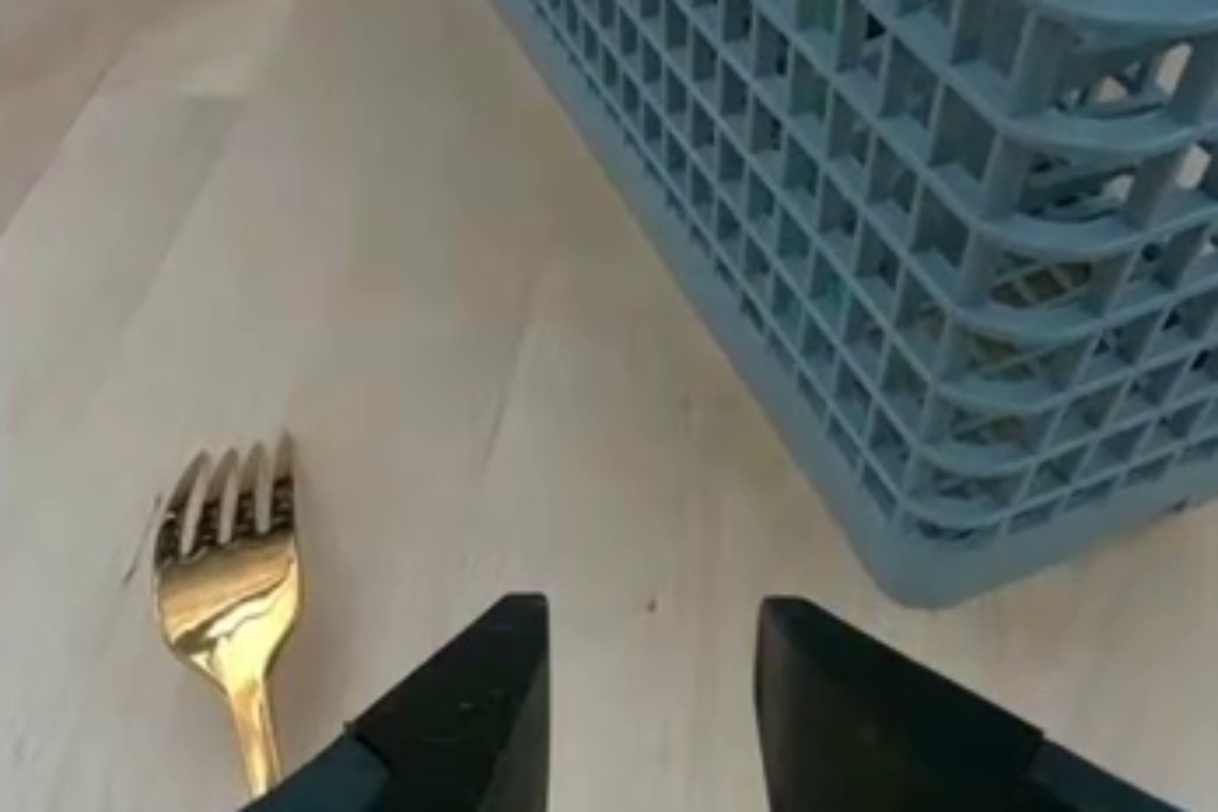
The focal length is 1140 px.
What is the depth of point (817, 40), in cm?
15.9
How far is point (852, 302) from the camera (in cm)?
17.6
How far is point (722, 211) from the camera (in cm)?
21.5
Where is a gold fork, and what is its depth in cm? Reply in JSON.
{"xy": [225, 568], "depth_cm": 20.3}
